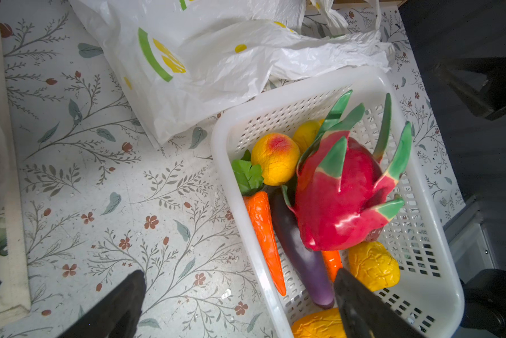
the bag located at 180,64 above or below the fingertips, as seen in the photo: above
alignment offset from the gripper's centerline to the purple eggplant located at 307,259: 3.7 inches to the right, 4.9 inches down
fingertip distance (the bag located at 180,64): 7.8 inches
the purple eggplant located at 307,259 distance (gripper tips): 7.6 inches
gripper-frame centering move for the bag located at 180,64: 2.3 inches to the left, 3.6 inches up
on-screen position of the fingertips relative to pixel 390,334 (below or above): above
